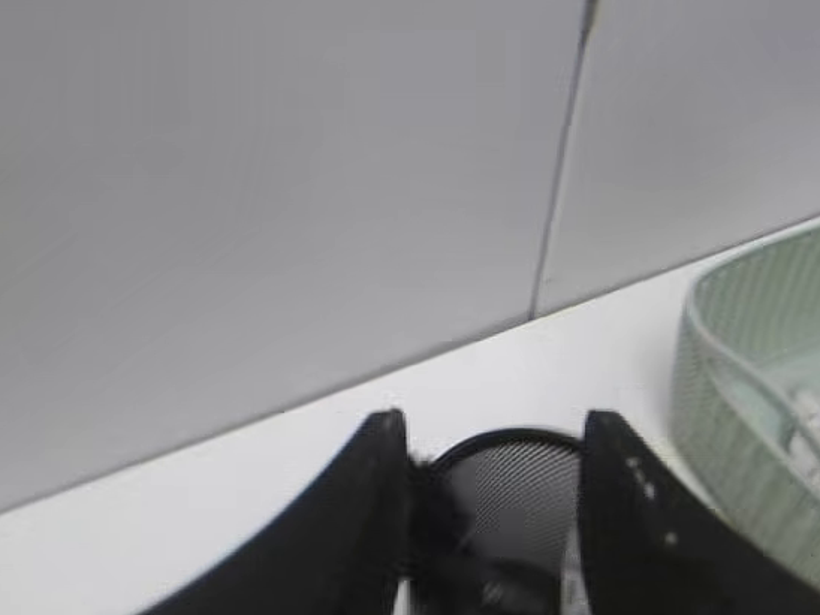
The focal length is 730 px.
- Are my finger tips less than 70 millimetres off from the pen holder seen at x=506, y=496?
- no
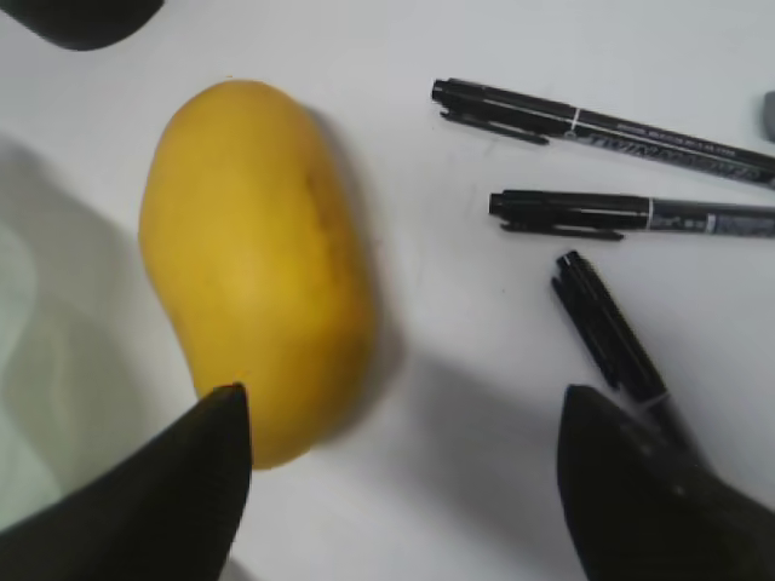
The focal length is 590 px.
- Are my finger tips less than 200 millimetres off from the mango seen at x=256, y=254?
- yes
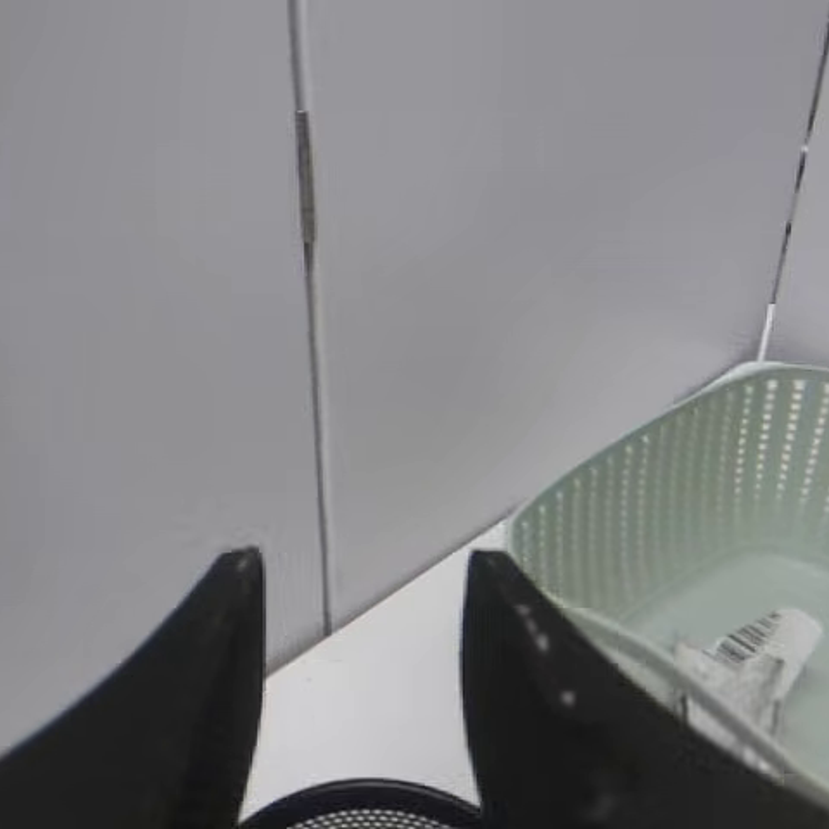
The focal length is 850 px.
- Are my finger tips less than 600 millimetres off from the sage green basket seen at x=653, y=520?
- yes
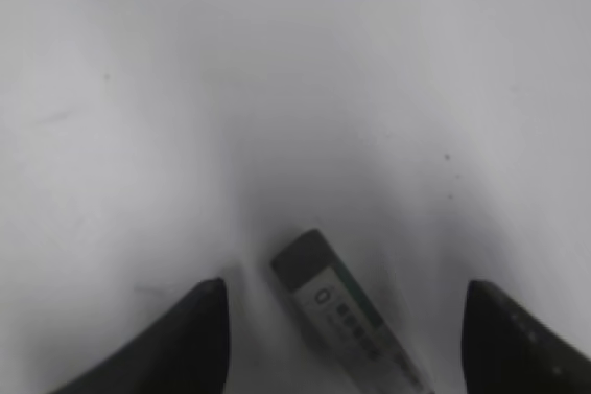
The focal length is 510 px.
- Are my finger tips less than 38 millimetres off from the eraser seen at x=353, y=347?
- yes
